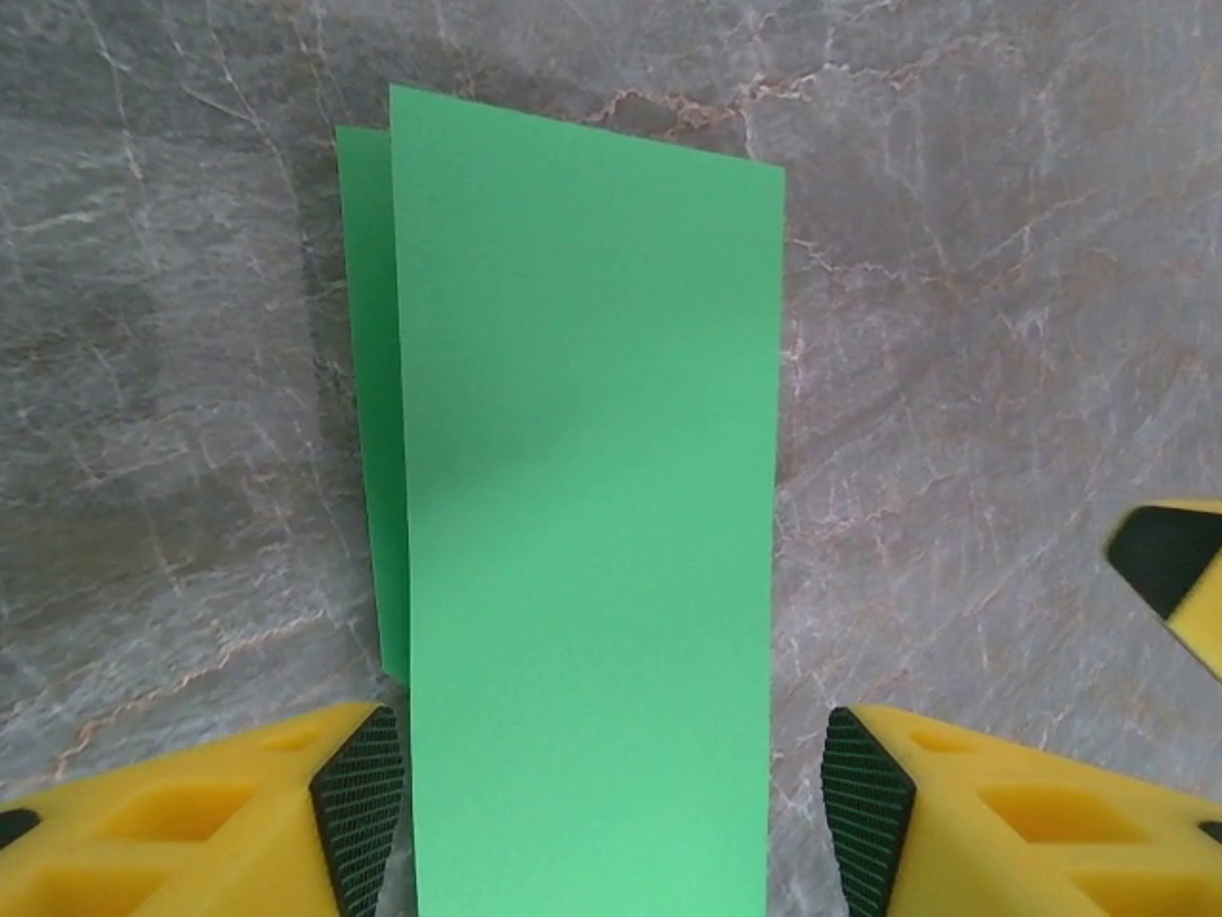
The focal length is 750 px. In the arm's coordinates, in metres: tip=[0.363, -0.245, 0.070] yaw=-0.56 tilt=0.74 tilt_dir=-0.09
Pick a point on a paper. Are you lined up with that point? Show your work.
Paper: pixel (583, 535)
Spot straight below the gripper: (462, 646)
Gap right in the picture ≈ 0.025 m
Gap up in the picture ≈ 0.015 m
Picture right, in the arm's axes = (cos(yaw), sin(yaw)) = (cos(-0.56), sin(-0.56)) = (0.847, -0.531)
Picture up, in the arm's axes = (-sin(yaw), cos(yaw)) = (0.531, 0.847)
Move = gap right × picture right + gap up × picture up = 0.025 × (0.847, -0.531) + 0.015 × (0.531, 0.847) = (0.029, -0.001) m
Goal = tip + move = (0.363, -0.245) + (0.029, -0.001) = (0.392, -0.246) m
Length of the move = √(0.029² + (-0.001)²) = 0.029 m
Lined up (within 0.02 m)? 0.029 ≥ 0.02, so no
